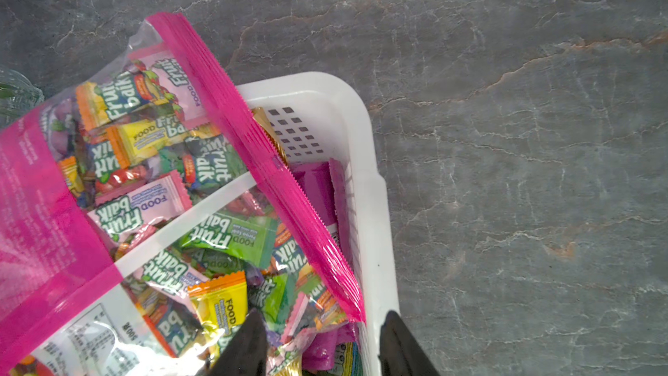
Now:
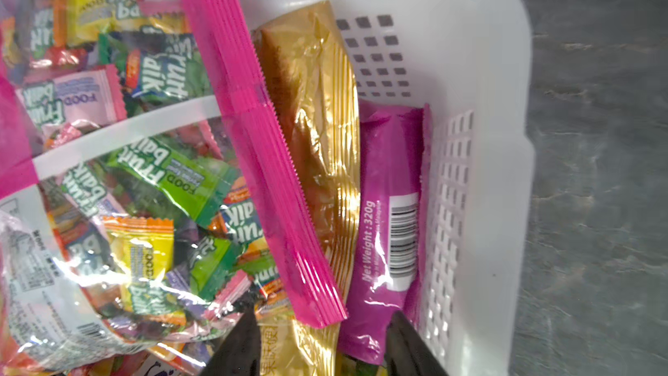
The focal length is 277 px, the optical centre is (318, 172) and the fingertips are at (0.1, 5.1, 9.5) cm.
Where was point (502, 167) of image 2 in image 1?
[370, 196]
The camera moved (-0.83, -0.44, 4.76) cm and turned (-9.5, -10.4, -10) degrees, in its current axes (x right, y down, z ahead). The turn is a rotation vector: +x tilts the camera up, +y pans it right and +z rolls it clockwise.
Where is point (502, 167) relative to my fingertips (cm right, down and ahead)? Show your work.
In image 1: (370, 196)
Lens distortion: small
Corrected for the turn = (370, 196) rotated by (9.5, 10.4, 10) degrees = (423, 164)
Disparity in x = 423 - 502 = -79 px
Pixels from centre = 423 - 318 = 105 px
Depth = (focal length * move right - pixels from centre * move ahead) / disparity = (277 * (-0.83) - 105 * 4.76) / (-79) = (-229.91 - 499.8) / (-79) = -729.71 / (-79) = 9.2 cm
Right of the camera = (x - centre x) * depth / focal length = (502 - 318) * 9.2 / 277 = 6.1 cm
Down from the camera = (y - centre y) * depth / focal length = (167 - 172) * 9.2 / 277 = -0.2 cm
Offset = (right, down, depth) - fingertips = (6.1, -0.2, 9.2) - (0.1, 5.1, 9.5) = (6.0, -5.3, -0.3) cm
If I closed now, would that point be between the fingertips? no
